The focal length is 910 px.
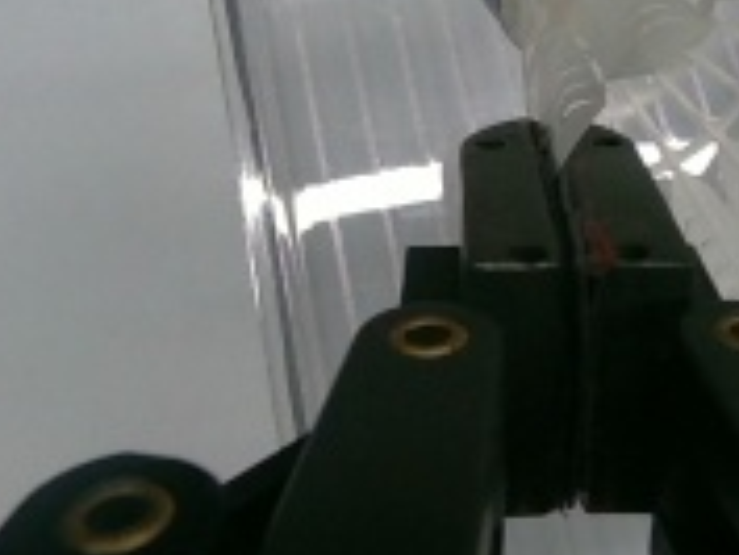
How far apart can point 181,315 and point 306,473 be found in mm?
118

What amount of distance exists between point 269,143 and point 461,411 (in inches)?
4.98

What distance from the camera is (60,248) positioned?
0.18 metres

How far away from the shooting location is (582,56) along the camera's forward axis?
0.392 ft

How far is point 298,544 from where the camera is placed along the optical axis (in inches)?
2.31

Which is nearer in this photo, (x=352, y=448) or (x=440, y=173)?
(x=352, y=448)

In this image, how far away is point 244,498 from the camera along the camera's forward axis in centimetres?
6.9

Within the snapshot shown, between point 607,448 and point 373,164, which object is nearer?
point 607,448

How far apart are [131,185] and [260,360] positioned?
44 mm

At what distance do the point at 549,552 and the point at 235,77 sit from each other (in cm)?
11.4

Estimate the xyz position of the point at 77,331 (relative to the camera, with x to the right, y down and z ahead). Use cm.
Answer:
(-5.3, 1.0, 17.8)

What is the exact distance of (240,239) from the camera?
0.18m

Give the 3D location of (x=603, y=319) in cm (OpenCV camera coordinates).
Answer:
(2.2, 0.4, 8.4)

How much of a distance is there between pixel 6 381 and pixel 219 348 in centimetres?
3.8

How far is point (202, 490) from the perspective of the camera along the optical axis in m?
0.07

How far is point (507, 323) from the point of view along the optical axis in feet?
0.29

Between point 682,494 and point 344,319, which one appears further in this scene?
point 344,319

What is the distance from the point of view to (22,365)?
176mm

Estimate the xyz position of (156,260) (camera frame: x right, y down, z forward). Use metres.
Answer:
(-0.040, -0.003, 0.181)

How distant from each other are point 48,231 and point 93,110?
0.03 metres

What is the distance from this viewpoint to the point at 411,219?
183 mm
